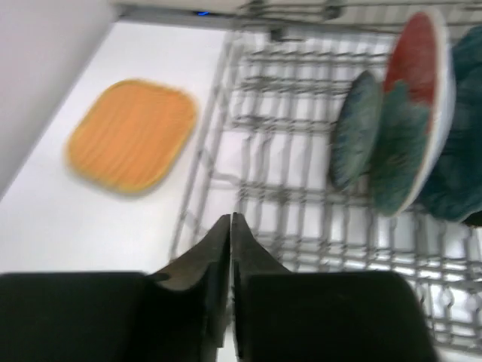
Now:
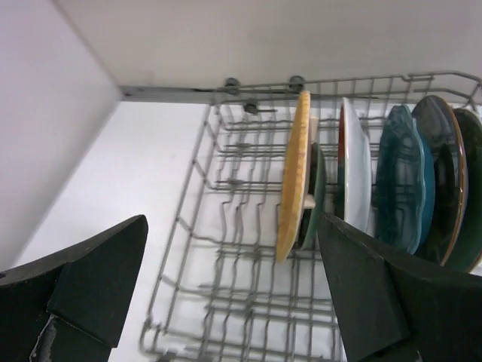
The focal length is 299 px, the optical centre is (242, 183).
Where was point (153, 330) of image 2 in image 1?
hidden
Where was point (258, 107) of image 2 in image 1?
[284, 35]
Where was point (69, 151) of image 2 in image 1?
[58, 75]
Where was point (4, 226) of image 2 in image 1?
out of view
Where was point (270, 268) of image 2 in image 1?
[298, 212]
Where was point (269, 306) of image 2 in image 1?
[298, 252]
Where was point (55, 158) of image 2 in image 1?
[42, 82]
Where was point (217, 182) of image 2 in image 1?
[236, 118]
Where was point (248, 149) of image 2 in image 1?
[272, 83]
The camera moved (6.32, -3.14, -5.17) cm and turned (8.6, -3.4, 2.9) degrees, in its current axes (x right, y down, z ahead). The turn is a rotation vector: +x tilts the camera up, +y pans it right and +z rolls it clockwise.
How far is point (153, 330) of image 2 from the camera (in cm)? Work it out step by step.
In image 1: hidden, so can't triangulate
Estimated depth ≈ 44.1 cm
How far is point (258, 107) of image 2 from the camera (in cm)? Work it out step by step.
In image 1: (284, 35)
Lens distortion: small
With the camera's turn undone = (284, 35) rotated by (-8.6, 3.4, -2.9) degrees = (293, 84)
Parallax in x = 293 − 258 = 35 px
Pixels from centre = 293 − 242 = 51 px
Depth = (focal length × move right − pixels from centre × move ahead) / parallax = (299 × 6.32 − 51 × (-5.17)) / 35 = (1889.68 − (-263.67)) / 35 = 2153.35 / 35 = 61.5 cm
